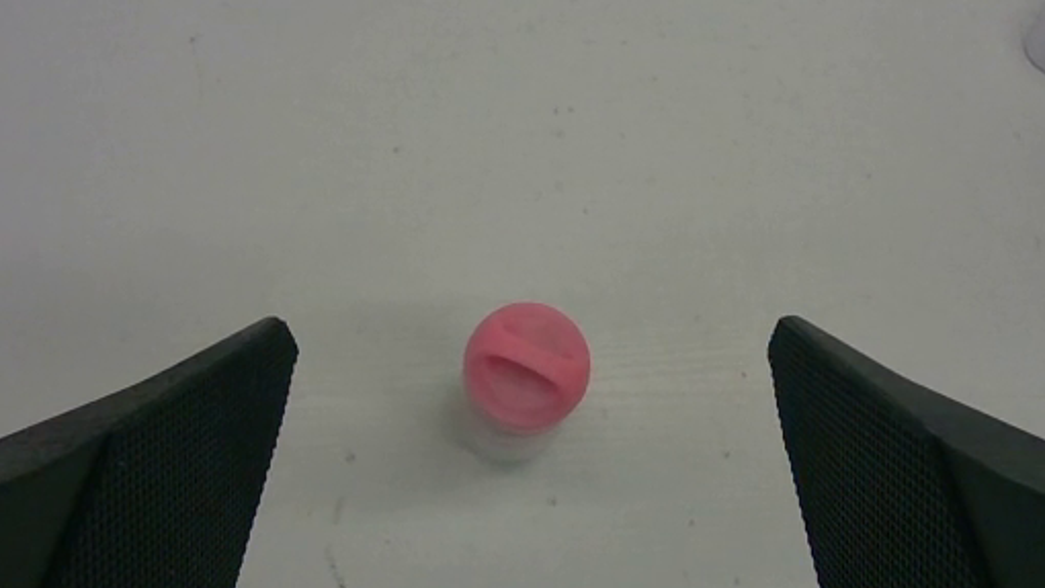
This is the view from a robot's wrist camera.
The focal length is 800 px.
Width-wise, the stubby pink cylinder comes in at 4.0 cm.
